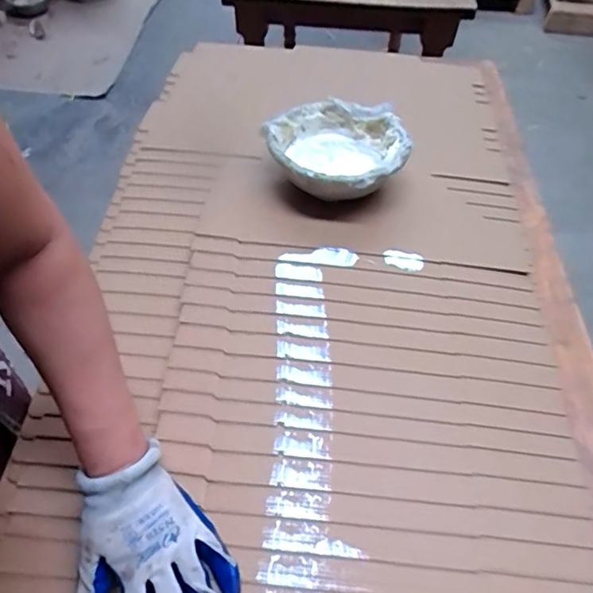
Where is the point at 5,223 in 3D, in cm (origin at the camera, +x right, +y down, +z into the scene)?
(-22.4, -5.6, 40.3)

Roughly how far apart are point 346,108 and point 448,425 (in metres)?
0.487

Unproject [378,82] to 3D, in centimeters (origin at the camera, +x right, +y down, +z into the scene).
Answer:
(18.0, -47.0, 114.8)

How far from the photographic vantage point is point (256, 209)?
29.12 inches

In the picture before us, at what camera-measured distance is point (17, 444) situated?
0.556m

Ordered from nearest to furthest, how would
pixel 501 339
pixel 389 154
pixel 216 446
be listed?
pixel 216 446 → pixel 501 339 → pixel 389 154

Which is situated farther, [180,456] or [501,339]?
[501,339]

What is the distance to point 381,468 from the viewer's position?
518mm

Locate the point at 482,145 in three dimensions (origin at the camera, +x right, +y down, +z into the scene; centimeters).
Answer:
(31.8, -25.9, 89.4)

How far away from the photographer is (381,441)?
20.98 inches

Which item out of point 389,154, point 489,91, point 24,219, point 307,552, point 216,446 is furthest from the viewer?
point 489,91

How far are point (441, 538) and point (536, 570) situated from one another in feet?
0.287

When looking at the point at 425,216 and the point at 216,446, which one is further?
the point at 425,216

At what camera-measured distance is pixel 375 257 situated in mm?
667

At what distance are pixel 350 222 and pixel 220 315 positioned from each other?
219mm

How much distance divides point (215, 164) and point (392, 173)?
0.901ft

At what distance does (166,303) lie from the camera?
63.7 centimetres

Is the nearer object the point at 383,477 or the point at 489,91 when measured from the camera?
the point at 383,477

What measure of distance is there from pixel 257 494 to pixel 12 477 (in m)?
0.256

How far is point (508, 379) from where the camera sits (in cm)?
57.9

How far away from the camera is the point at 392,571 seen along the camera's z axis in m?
0.469

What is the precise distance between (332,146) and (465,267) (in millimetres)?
292

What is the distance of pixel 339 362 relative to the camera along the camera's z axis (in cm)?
58.0
